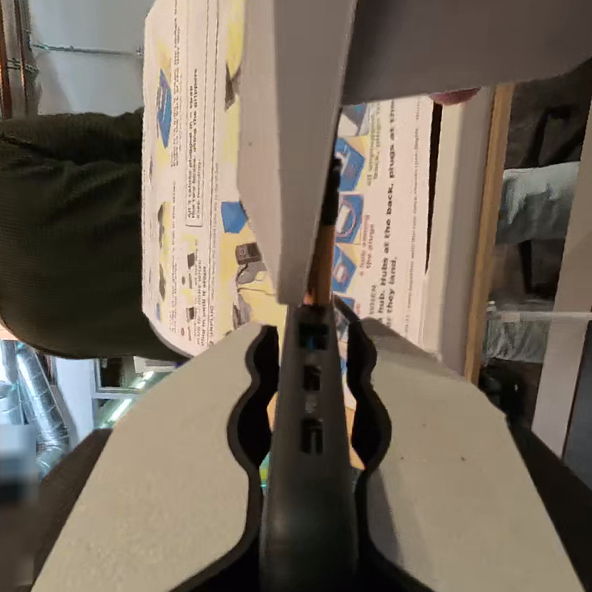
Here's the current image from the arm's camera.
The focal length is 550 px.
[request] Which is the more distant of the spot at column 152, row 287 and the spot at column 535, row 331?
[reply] the spot at column 535, row 331
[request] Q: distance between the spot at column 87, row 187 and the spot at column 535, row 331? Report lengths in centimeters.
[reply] approx. 81.6 cm
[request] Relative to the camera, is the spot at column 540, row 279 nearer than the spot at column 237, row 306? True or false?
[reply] false
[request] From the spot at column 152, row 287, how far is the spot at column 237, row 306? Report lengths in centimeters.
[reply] approx. 18.8 cm
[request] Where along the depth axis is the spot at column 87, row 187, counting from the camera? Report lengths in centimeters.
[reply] approx. 75.3 cm
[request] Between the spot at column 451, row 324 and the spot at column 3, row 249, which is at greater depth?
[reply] the spot at column 3, row 249
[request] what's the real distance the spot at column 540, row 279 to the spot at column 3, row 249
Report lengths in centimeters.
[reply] approx. 180.2 cm
